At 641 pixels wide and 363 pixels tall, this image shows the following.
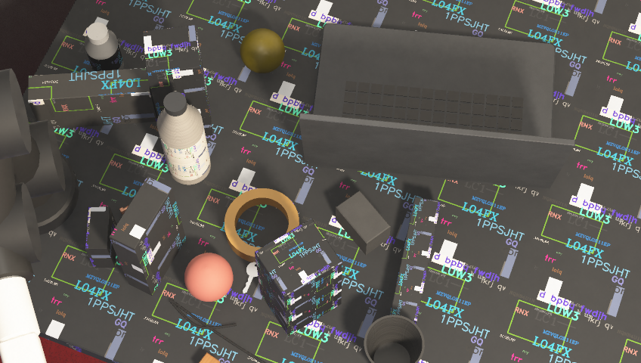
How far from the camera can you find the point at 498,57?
1.908m

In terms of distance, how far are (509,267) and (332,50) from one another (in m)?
0.425

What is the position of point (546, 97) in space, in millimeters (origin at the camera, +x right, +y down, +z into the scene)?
(333, -123, 1879)

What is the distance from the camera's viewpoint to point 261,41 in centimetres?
185.9

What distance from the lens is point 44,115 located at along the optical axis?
183.6cm

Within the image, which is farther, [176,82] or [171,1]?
[171,1]

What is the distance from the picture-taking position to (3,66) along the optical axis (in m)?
2.188

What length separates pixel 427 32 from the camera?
1.927m

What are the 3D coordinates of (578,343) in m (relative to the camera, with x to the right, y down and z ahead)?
(0.352, 0.221, 1.733)

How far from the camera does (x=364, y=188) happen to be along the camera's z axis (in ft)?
6.012

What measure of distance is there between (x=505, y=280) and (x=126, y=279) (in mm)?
528

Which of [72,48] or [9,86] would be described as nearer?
[9,86]

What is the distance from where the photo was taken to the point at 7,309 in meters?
1.514

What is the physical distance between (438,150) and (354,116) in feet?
0.686

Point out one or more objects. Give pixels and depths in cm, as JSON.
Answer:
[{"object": "key", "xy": [251, 274], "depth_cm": 177.4}, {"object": "bottle", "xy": [103, 48], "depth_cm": 184.3}]

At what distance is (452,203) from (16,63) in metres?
0.866

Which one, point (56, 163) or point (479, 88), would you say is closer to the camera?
point (56, 163)

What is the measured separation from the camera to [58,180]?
1707mm
